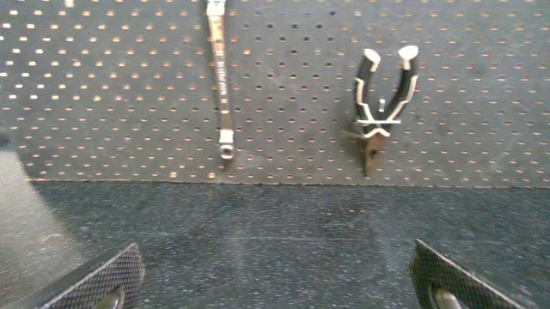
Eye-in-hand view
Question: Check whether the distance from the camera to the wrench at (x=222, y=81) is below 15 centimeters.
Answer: no

